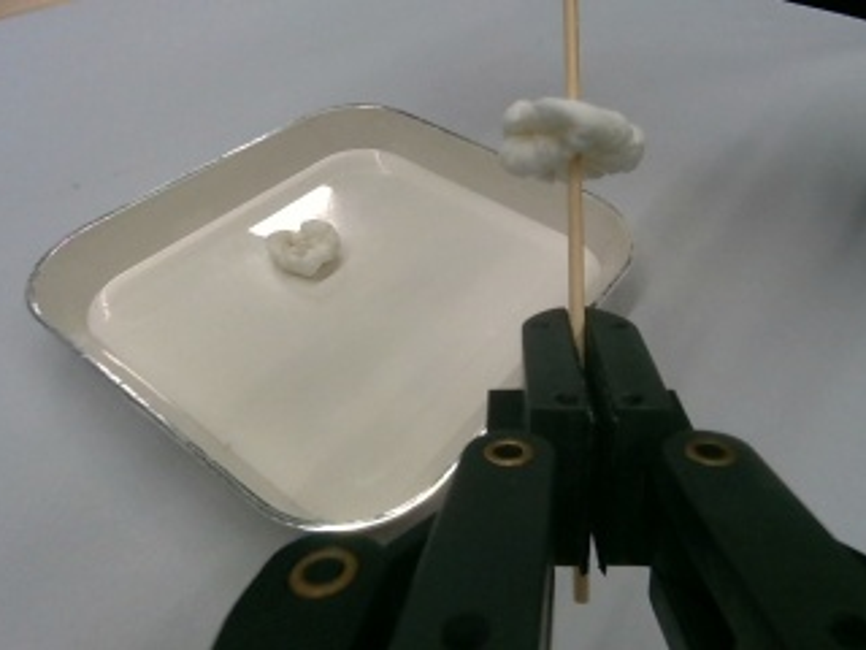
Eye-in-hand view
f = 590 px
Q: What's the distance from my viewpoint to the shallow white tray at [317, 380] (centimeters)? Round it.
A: approximately 18 cm
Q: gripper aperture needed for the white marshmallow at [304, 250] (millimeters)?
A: approximately 22 mm
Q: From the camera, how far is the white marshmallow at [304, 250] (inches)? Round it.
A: approximately 8 in
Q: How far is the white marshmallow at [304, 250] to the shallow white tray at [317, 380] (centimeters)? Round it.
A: approximately 5 cm
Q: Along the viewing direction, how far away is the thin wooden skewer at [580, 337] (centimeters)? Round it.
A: approximately 10 cm
